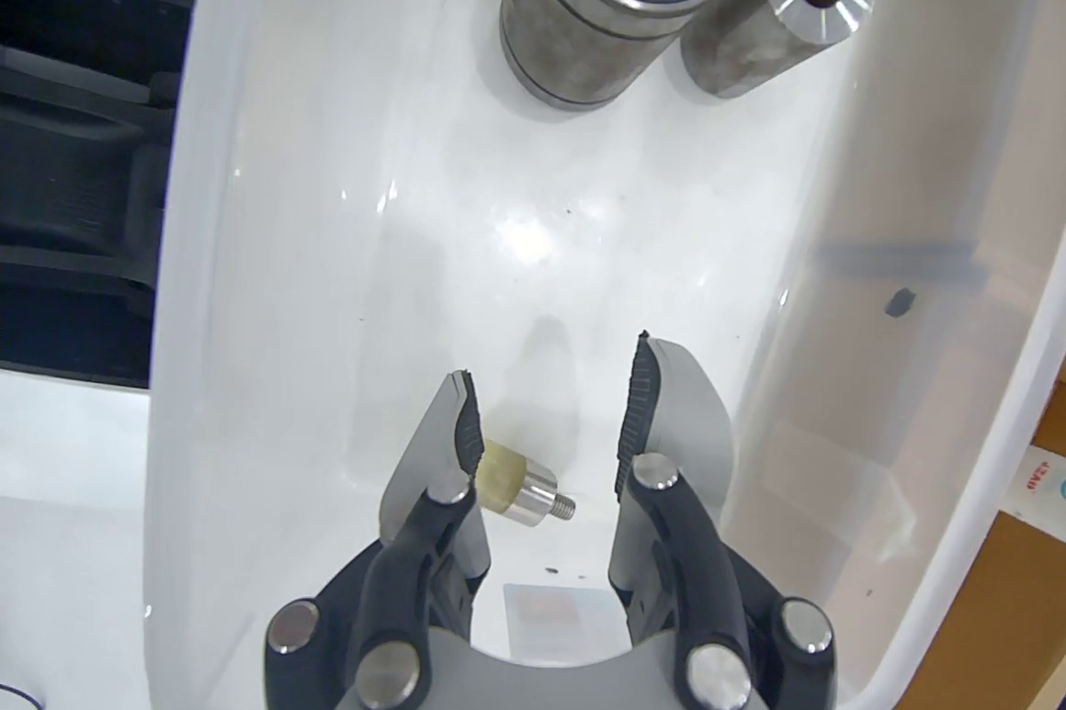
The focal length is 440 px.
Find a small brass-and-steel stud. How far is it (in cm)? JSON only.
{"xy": [518, 490], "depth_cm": 17.2}
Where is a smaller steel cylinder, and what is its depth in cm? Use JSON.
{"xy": [780, 8], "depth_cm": 11.4}
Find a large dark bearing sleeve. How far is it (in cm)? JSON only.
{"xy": [599, 8], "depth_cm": 9.3}
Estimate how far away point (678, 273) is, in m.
0.18
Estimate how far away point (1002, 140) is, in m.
0.12
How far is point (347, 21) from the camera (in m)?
0.13
